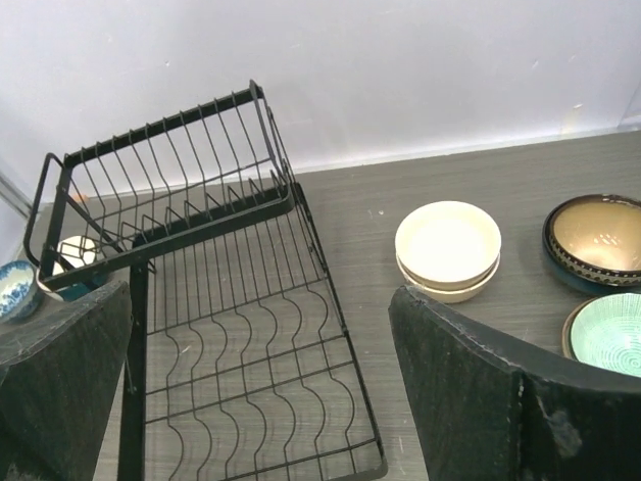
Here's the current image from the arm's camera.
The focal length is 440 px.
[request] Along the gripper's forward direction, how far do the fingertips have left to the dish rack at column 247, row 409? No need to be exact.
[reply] around 4 inches
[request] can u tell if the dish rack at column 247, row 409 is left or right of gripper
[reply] left
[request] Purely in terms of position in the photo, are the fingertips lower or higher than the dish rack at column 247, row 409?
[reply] higher
